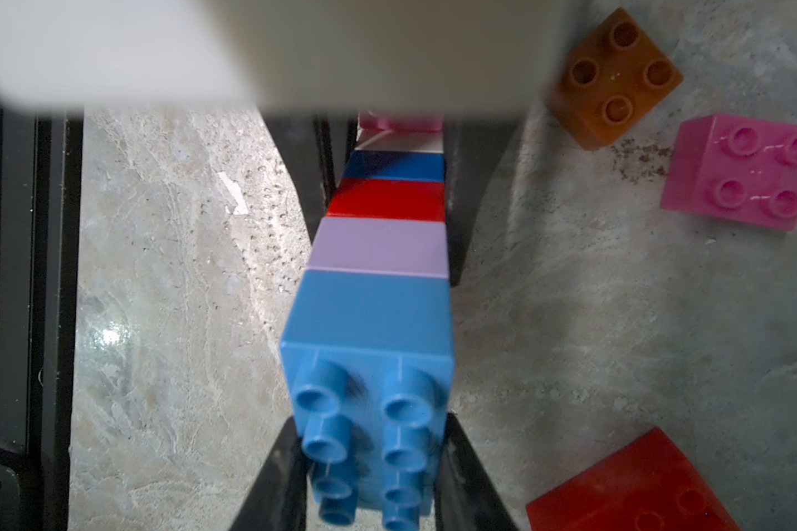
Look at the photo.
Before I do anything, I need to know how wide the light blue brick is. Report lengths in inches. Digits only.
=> 1.2
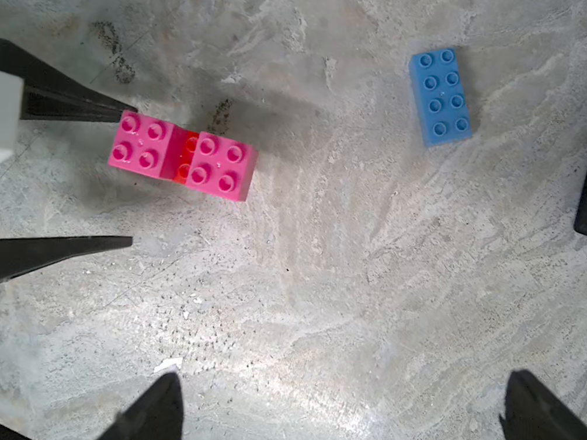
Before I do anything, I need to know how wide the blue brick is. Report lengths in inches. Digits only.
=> 1.4
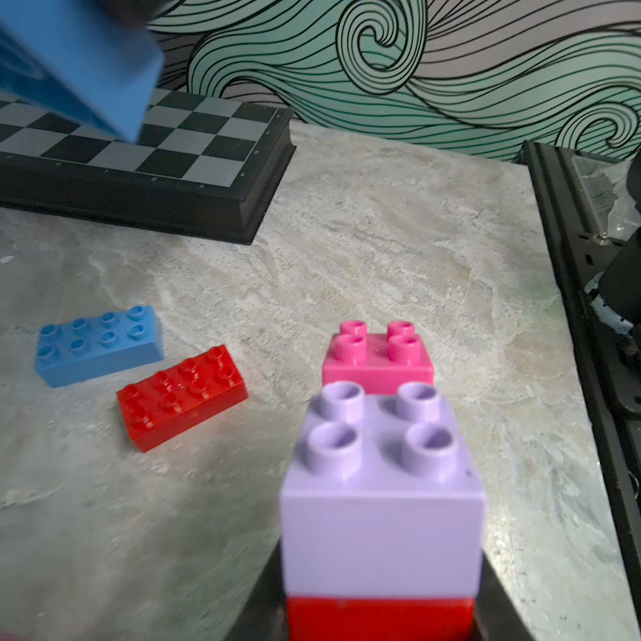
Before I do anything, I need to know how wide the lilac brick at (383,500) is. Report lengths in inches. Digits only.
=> 1.2
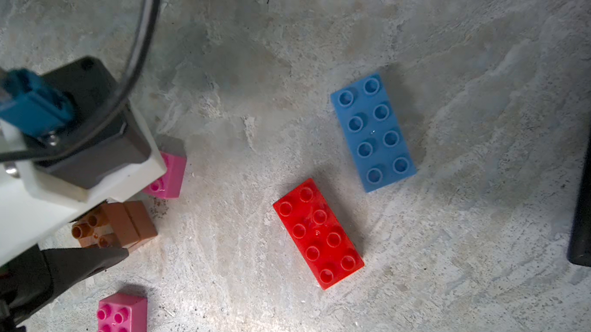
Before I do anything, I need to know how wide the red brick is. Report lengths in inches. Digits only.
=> 1.2
